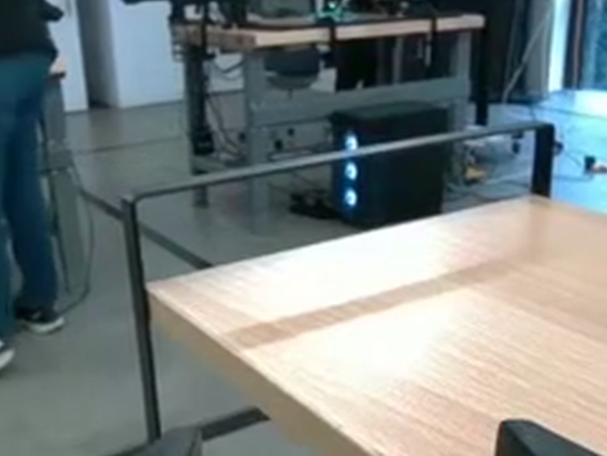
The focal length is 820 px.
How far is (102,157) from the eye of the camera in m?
4.155

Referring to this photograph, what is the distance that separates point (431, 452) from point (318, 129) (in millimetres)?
3337

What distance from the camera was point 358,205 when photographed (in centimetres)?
327.3

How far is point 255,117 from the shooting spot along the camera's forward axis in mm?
3205

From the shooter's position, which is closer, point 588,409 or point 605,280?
point 588,409

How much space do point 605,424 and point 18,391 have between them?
2388 mm

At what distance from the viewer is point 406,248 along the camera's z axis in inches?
12.30

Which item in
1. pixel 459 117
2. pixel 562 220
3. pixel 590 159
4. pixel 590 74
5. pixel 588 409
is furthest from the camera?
pixel 590 74

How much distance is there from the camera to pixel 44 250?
2.491 metres

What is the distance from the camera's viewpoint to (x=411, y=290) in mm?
275

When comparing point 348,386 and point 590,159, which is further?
point 590,159

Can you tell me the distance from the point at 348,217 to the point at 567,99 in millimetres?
2506

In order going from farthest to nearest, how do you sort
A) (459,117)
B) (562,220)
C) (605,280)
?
1. (459,117)
2. (562,220)
3. (605,280)

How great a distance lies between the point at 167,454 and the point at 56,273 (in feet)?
9.315

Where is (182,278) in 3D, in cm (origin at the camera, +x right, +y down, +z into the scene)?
(-4.3, 1.8, 29.1)

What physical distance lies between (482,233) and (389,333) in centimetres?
10.1

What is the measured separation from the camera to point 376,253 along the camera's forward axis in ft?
1.006

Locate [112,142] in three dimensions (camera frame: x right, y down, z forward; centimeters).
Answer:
(-104.3, -45.8, 446.8)

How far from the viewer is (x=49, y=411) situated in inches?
87.92

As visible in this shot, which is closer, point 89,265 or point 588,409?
point 588,409

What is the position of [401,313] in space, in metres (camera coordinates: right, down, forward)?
(0.031, 0.027, 0.257)

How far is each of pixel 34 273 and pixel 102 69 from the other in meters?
2.693

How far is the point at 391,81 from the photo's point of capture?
3708 millimetres
